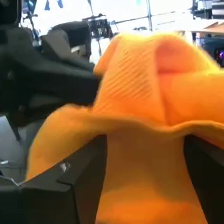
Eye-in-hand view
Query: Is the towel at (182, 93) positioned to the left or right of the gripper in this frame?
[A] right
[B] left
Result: [A] right
